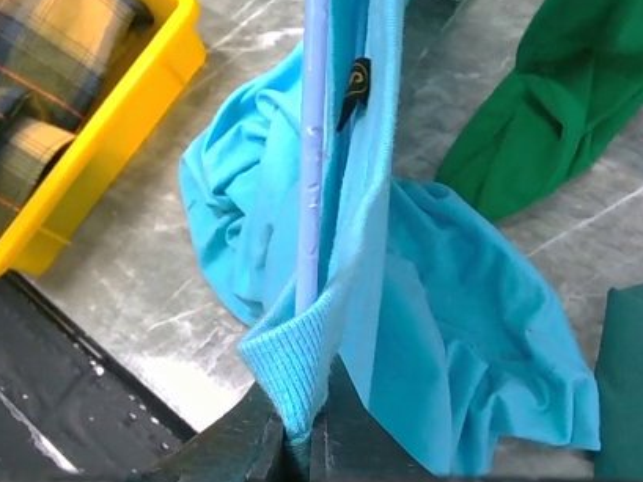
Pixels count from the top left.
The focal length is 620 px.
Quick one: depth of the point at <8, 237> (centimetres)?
Approx. 41.4 cm
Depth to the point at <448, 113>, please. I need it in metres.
Approx. 0.439 m
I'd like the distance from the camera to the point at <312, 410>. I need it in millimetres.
Approx. 99 mm
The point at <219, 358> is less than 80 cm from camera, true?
Yes
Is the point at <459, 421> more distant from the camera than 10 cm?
Yes
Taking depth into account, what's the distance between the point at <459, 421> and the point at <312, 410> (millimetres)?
Approx. 271 mm
